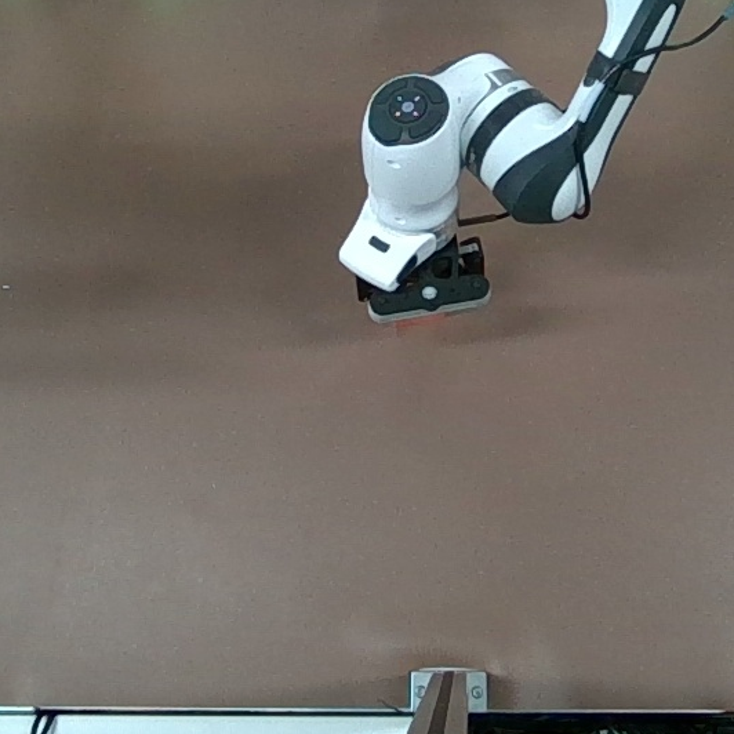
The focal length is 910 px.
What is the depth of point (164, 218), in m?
1.16
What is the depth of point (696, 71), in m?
1.22
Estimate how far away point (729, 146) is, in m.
1.19
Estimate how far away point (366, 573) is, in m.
1.01
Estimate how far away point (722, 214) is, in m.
1.15
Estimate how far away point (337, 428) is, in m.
1.06
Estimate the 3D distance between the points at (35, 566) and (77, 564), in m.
0.05
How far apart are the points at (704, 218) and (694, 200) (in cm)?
2.8
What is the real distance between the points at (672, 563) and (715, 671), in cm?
11.4
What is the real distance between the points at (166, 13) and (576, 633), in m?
0.96
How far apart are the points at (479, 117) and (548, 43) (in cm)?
48.1
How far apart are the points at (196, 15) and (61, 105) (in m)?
0.22
